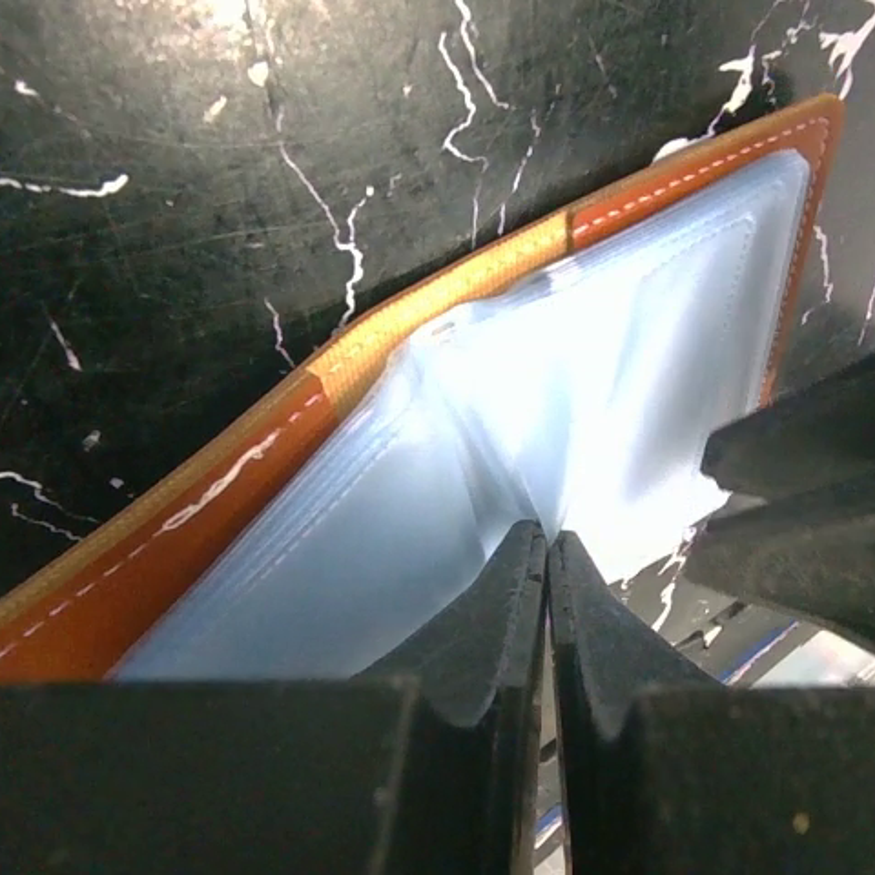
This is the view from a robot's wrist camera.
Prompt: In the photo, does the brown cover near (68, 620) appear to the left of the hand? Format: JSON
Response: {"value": true}

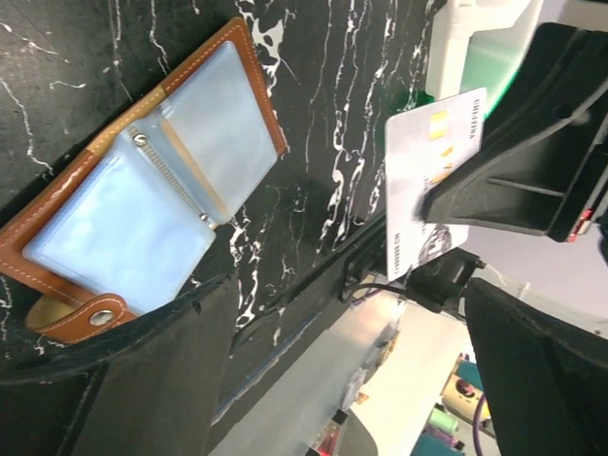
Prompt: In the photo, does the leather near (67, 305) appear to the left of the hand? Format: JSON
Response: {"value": true}

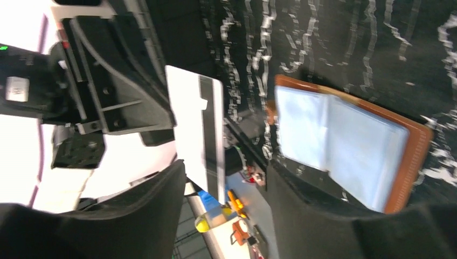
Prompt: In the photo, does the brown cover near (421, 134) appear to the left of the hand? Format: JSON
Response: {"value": false}

